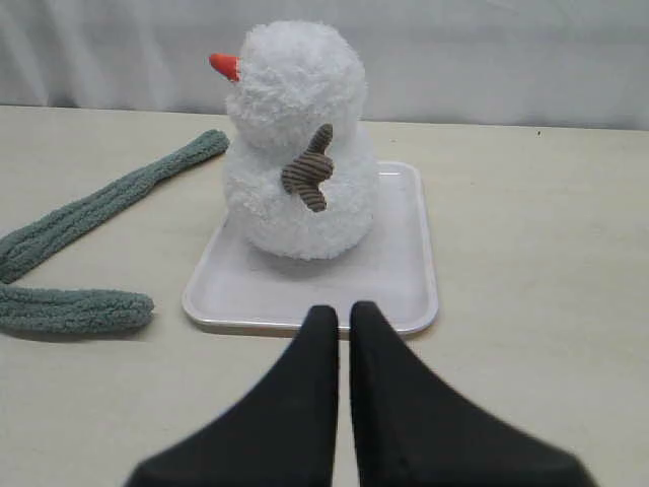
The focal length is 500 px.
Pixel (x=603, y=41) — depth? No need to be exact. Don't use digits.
Sixty centimetres.
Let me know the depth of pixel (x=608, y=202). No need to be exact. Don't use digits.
Fifty-one centimetres.
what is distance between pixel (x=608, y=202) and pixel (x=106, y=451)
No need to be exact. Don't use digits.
Forty-nine centimetres.
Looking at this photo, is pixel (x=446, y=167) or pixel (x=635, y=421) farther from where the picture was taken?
Pixel (x=446, y=167).
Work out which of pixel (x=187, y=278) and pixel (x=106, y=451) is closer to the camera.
Pixel (x=106, y=451).
